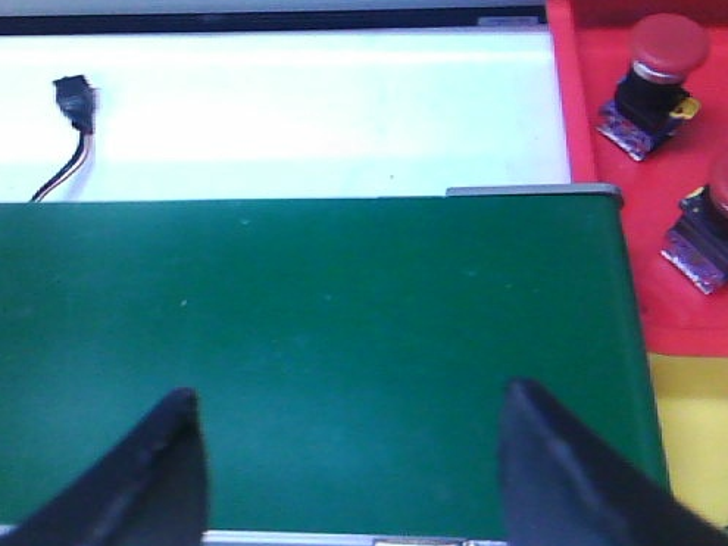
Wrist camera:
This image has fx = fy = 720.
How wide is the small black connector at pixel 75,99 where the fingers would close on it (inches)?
approximately 0.8 inches
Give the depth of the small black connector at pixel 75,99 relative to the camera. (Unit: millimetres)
approximately 449 millimetres
